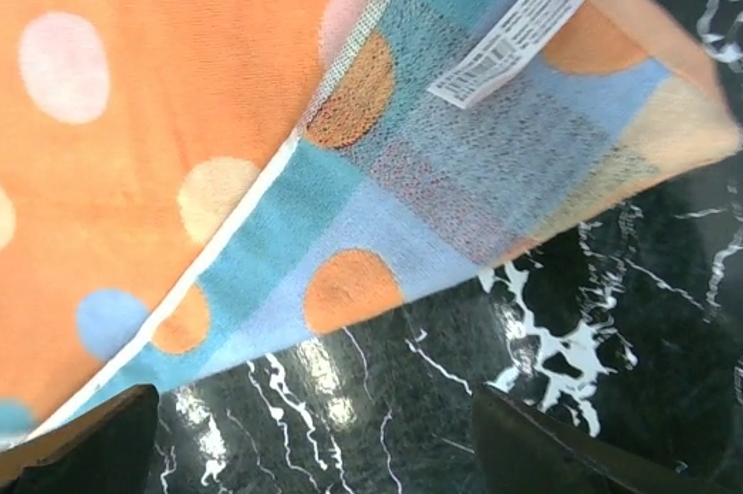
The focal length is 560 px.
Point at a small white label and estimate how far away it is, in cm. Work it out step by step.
Location: (550, 2)
Edges: (491, 29), (526, 64)
Span in the image = √((526 - 491)² + (64 - 29)²) = 49 px
Real span ≈ 1.6 cm
Distance = focal length · real span / span in the image = 560 · 1.6 / 49 = 18.3 cm
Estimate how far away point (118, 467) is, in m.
0.120
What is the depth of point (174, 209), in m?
0.251
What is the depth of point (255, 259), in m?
0.248
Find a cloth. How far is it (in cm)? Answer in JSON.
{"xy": [61, 182], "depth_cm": 25.7}
